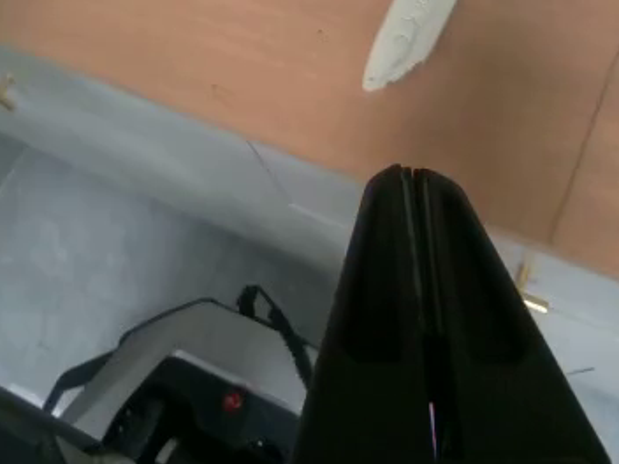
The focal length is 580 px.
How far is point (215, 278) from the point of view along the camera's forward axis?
46.73 inches

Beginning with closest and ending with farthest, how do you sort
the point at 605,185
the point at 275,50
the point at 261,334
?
the point at 605,185
the point at 275,50
the point at 261,334

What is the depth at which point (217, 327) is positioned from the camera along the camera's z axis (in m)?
1.02

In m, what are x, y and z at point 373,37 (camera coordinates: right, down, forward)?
(0.043, -0.131, 0.382)

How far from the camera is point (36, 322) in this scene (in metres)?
1.28

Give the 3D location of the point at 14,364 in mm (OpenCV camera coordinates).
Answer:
(-603, 273, 1274)

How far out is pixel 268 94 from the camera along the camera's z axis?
1.254ft

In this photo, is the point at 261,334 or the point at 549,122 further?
the point at 261,334

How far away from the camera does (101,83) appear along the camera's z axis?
415 mm

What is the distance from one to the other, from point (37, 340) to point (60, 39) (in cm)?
99.1

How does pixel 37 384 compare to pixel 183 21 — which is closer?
pixel 183 21

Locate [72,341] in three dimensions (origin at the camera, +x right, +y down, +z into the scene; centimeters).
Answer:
(-47.9, 22.4, 124.9)

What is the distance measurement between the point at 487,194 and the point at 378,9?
0.15 metres

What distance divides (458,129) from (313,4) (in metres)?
0.14

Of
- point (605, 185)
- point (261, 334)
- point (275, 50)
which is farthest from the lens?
point (261, 334)

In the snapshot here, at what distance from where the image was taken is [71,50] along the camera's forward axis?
0.42m

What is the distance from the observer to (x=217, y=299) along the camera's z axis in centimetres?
117.9

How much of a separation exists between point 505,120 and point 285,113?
0.14 meters

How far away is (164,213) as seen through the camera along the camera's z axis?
4.069 ft

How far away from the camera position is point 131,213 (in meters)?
1.26

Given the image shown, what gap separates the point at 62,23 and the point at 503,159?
0.33 meters

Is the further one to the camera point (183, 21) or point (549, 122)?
point (183, 21)

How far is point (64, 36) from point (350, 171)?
0.24m
